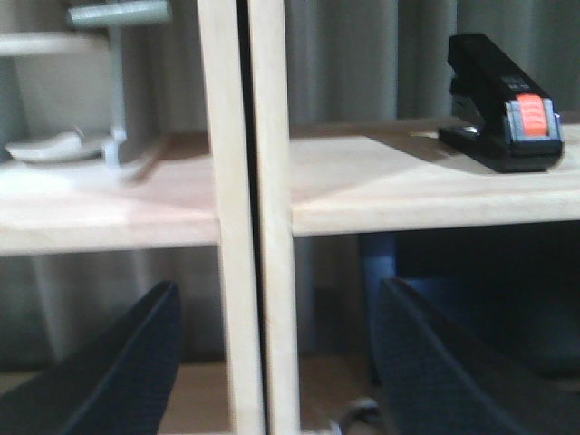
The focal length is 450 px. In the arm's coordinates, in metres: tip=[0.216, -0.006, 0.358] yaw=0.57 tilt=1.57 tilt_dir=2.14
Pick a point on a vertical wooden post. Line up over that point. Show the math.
Vertical wooden post: at (246, 217)
Spot straight below the gripper: (283, 402)
Offset right in the image ≈ -0.018 m
Offset up in the image ≈ 0.130 m
Image right, in the arm's axes = (cos(yaw), sin(yaw)) = (cos(0.57), sin(0.57)) = (0.842, 0.540)
Image up, in the arm's axes = (-sin(yaw), cos(yaw)) = (-0.540, 0.842)
Move = offset right × image right + offset up × image up = -0.018 × (0.842, 0.540) + 0.130 × (-0.540, 0.842) = (-0.085, 0.100) m
Goal = tip + move = (0.216, -0.006) + (-0.085, 0.100) = (0.131, 0.094) m
Length of the move = √((-0.085)² + 0.100²) = 0.131 m
Lined up to begin with (within 0.02 m)? 0.131 ≥ 0.02, so no
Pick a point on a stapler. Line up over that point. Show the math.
Stapler: at (503, 104)
Spot straight below the gripper: (283, 402)
Offset right in the image ≈ 0.161 m
Offset up in the image ≈ 0.213 m
Image right, in the arm's axes = (cos(yaw), sin(yaw)) = (cos(0.57), sin(0.57)) = (0.842, 0.540)
Image up, in the arm's axes = (-sin(yaw), cos(yaw)) = (-0.540, 0.842)
Move = offset right × image right + offset up × image up = 0.161 × (0.842, 0.540) + 0.213 × (-0.540, 0.842) = (0.021, 0.266) m
Goal = tip + move = (0.216, -0.006) + (0.021, 0.266) = (0.237, 0.260) m
Length of the move = √(0.021² + 0.266²) = 0.267 m
Lined up to begin with (within 0.02 m)? 0.267 ≥ 0.02, so no
